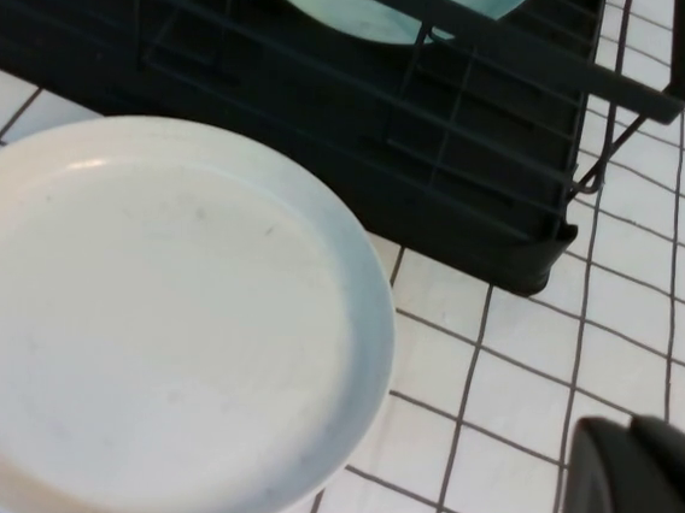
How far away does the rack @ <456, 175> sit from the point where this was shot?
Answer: roughly 409 mm
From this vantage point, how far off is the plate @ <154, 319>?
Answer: roughly 329 mm
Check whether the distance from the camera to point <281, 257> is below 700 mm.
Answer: yes
